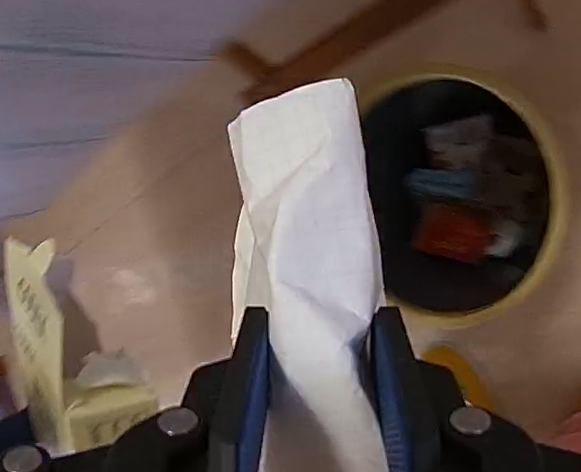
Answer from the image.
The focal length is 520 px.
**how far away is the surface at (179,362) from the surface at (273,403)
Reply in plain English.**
The vector from the surface at (273,403) to the surface at (179,362) has a length of 1.007m.

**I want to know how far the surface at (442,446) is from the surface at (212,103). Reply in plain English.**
The surface at (442,446) and the surface at (212,103) sit about 0.890m from each other.

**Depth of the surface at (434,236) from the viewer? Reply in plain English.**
By my estimate, the surface at (434,236) is 0.593m from the camera.

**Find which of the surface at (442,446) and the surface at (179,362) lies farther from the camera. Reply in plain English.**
Of the surface at (442,446) and the surface at (179,362), the camera is farther from the surface at (179,362).

